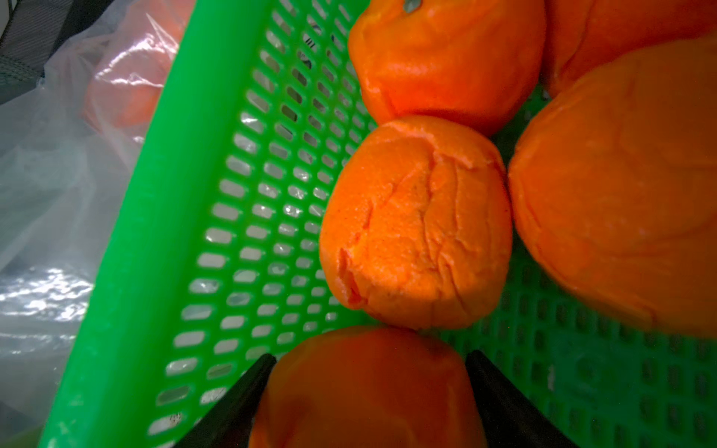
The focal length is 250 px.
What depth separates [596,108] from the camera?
64 millimetres

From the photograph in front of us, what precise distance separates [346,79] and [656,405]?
0.172 meters

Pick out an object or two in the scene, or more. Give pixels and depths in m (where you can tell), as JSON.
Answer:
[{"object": "green basket", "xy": [154, 232], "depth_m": 0.074}, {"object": "orange", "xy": [368, 400]}]

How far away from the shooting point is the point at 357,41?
0.314 ft

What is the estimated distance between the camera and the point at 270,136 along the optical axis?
9.8 centimetres

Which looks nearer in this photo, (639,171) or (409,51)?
(639,171)

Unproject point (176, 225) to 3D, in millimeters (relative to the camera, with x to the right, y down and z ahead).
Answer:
(-58, 1, 77)

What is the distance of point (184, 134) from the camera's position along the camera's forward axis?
0.078 meters

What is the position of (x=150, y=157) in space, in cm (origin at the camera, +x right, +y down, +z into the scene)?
(-6.4, -1.8, 7.4)

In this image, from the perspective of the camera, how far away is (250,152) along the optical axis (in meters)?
0.094

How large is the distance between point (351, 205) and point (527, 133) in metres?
0.058

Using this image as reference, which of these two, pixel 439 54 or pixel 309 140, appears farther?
pixel 309 140

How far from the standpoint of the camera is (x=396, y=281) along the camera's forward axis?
0.241 feet

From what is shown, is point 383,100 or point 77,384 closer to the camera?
point 77,384

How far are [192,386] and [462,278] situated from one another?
3.72 inches

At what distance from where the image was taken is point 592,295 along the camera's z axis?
0.065 metres

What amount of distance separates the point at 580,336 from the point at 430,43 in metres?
0.120

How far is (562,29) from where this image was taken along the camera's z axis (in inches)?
3.51
